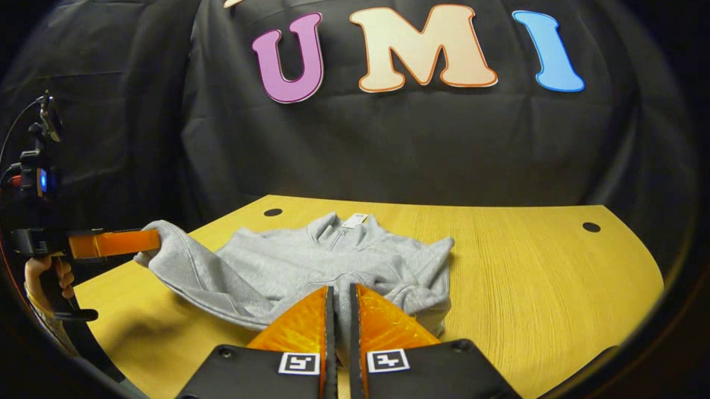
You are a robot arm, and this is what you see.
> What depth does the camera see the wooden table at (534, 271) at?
0.304 metres.
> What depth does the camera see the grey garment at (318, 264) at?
0.394 metres.
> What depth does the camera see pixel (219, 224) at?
0.609 metres.
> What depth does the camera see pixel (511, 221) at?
0.484 metres.
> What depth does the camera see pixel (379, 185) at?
0.668 metres.
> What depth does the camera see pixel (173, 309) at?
0.256 metres.
